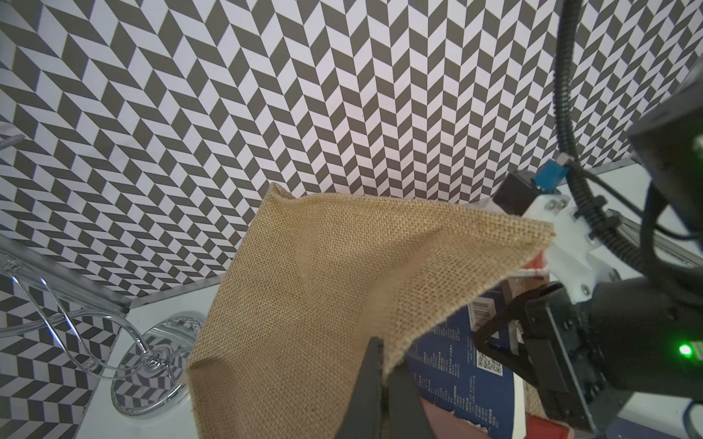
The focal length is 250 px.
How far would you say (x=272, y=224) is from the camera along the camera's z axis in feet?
0.73

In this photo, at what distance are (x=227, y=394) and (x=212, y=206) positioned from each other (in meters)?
0.34

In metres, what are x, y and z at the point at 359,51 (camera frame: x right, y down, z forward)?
(0.000, -0.205, 0.316)

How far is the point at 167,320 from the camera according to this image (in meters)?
0.45

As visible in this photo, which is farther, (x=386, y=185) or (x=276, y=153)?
(x=386, y=185)

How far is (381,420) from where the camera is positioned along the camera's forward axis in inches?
2.45

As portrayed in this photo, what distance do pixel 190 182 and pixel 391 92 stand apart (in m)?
0.34

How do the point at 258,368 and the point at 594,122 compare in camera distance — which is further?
the point at 594,122

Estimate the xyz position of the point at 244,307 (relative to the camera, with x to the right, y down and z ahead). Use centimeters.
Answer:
(-9.4, 6.6, 20.2)

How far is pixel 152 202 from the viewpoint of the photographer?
401mm

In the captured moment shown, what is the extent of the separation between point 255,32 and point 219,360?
319 millimetres

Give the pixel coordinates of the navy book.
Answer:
(449, 361)

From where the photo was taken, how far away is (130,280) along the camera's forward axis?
0.50m

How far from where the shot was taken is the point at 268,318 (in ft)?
0.62

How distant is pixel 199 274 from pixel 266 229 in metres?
0.42

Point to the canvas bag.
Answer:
[323, 273]

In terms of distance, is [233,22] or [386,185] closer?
[233,22]

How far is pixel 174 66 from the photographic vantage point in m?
0.29

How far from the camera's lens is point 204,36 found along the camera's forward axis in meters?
0.28
